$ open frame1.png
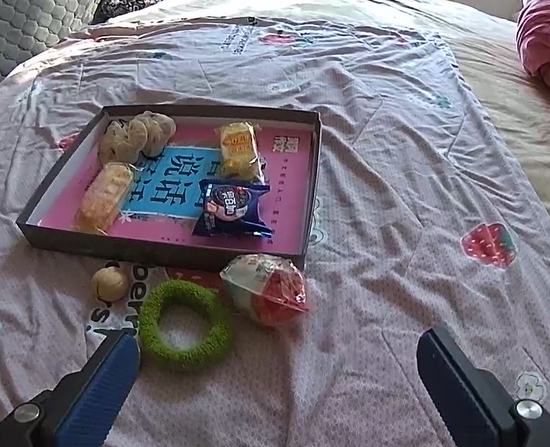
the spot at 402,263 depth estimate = 31.8 centimetres
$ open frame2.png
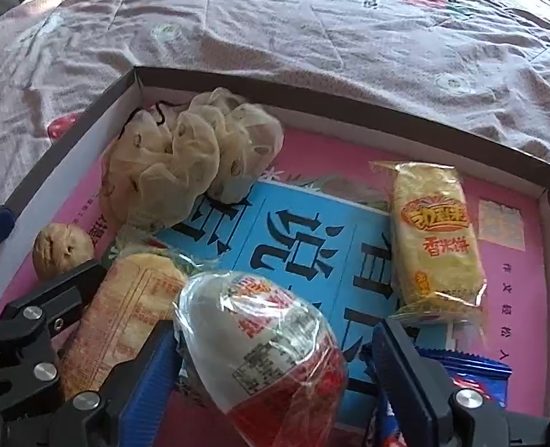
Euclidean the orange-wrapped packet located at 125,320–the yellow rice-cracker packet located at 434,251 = 13.4 centimetres
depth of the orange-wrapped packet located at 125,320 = 13.5 centimetres
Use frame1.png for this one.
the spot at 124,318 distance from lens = 29.3 centimetres
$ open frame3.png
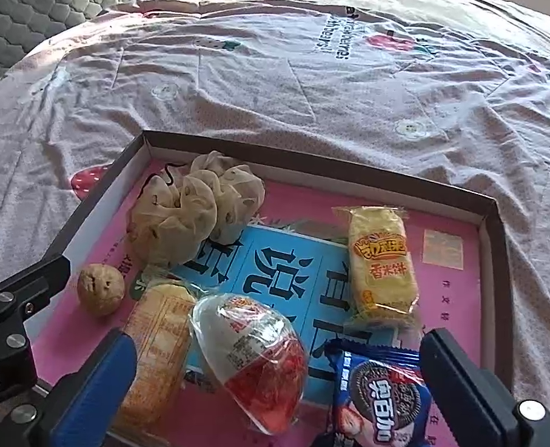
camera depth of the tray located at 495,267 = 22.9 centimetres
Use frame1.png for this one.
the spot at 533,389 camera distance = 22.1 centimetres
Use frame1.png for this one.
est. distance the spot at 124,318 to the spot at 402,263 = 24.7 centimetres
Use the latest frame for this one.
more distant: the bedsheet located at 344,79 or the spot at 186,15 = the spot at 186,15
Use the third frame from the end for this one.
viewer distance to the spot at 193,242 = 34.5 centimetres
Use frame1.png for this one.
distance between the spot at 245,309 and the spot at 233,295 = 1.3 centimetres
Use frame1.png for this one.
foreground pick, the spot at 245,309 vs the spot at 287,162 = the spot at 245,309
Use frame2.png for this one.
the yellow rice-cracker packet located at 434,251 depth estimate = 15.6 centimetres
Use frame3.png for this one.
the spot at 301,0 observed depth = 67.2 centimetres
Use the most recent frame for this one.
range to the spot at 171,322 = 19.9 centimetres
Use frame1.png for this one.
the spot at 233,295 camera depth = 27.0 centimetres
